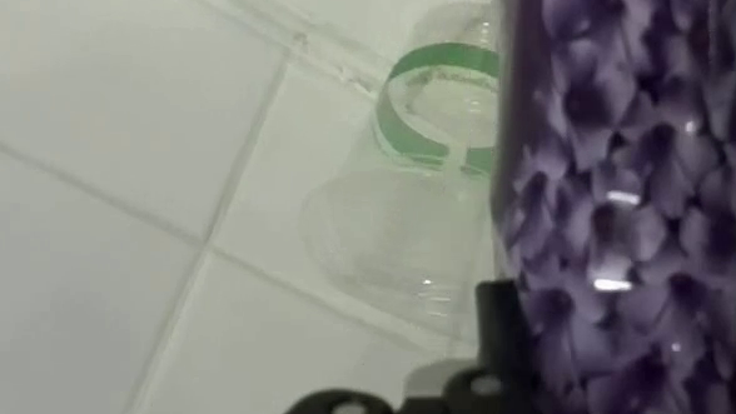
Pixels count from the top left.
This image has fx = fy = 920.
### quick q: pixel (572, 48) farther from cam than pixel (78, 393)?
No

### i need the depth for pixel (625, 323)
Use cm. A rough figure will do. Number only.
14

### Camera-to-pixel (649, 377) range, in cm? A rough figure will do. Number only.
14

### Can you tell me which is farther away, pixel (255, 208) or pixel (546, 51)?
pixel (255, 208)

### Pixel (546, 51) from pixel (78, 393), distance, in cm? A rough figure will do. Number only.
22

